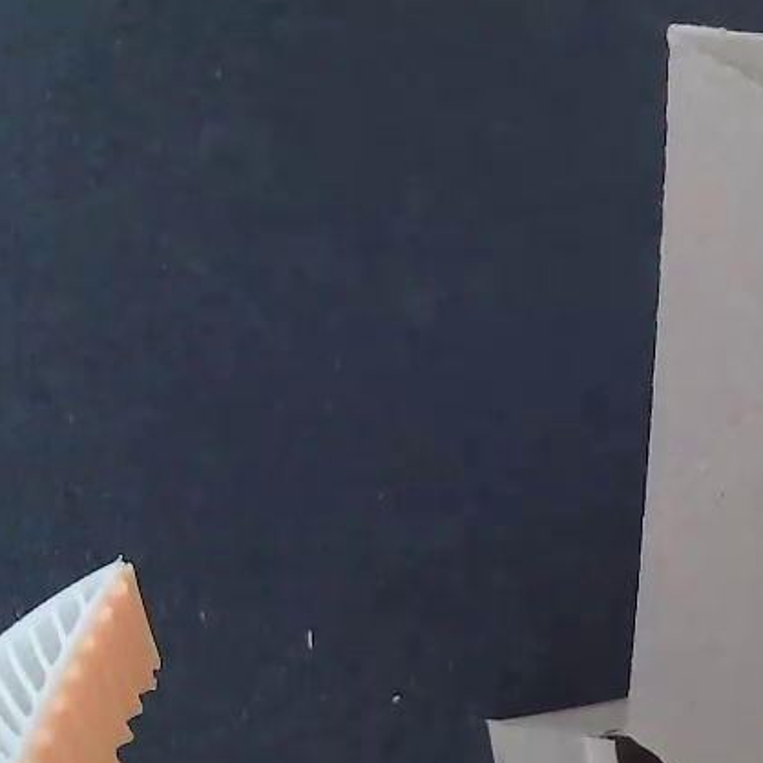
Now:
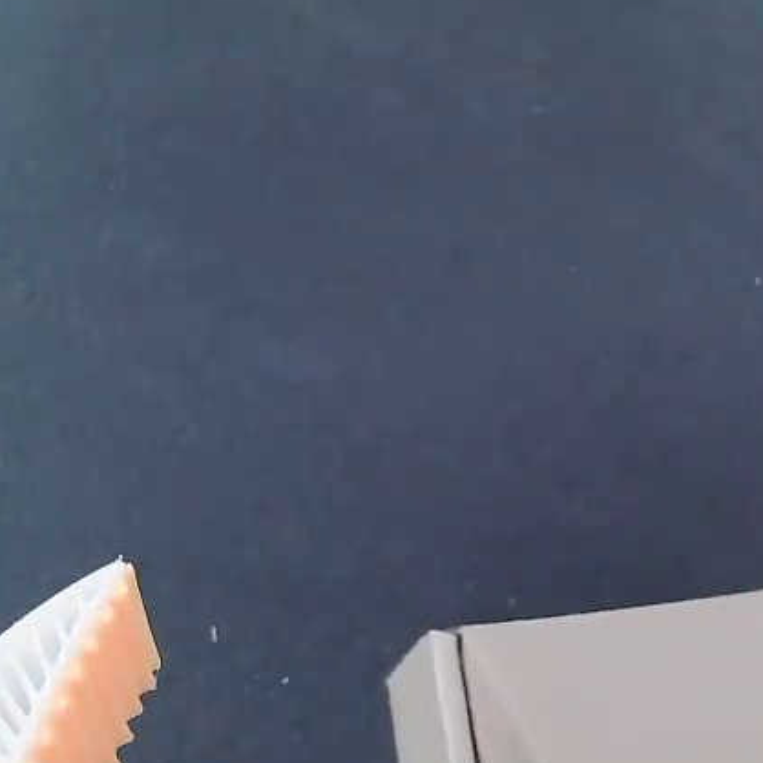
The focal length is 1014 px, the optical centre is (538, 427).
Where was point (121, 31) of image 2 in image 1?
out of view
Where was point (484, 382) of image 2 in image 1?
[642, 343]
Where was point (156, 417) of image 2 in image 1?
[243, 362]
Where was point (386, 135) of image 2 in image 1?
[533, 33]
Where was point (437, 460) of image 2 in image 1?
[584, 436]
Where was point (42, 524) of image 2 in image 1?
[95, 493]
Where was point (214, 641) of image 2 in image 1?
[306, 648]
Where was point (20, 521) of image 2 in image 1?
[67, 487]
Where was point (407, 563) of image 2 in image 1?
[544, 560]
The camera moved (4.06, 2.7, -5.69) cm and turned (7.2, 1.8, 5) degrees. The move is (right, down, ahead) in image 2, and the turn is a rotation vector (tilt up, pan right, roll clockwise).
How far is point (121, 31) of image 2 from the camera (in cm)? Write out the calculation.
In image 1: out of view, so can't triangulate
Depth ≈ 38.9 cm
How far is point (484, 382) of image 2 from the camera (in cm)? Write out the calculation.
In image 1: (642, 343)
Lens distortion: small
With the camera's turn undone = (642, 343) rotated by (-7.2, -1.8, -5) degrees = (608, 463)
Disparity in x = 608 − 484 = 124 px
Pixels from centre = 608 − 538 = 70 px
Depth = (focal length × move right − pixels from centre × move ahead) ÷ disparity = (1014 × 4.06 − 70 × (-5.69)) ÷ 124 = (4116.84 − (-398.3)) ÷ 124 = 4515.14 ÷ 124 = 36.4 cm
